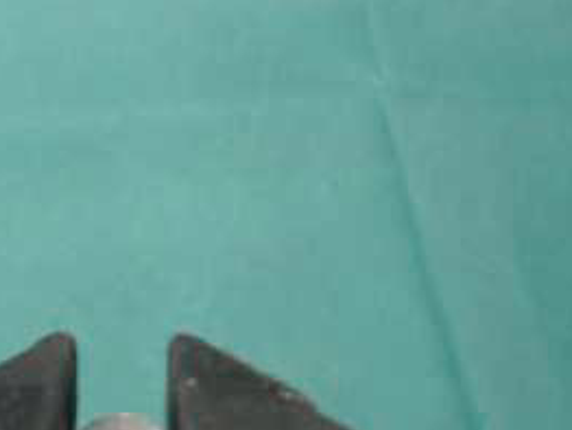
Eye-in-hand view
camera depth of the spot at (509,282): 32.1 cm.
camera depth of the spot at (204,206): 32.7 cm.
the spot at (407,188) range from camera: 33.5 cm.
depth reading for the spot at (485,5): 37.5 cm.
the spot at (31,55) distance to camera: 35.2 cm.
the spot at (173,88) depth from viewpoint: 34.9 cm.
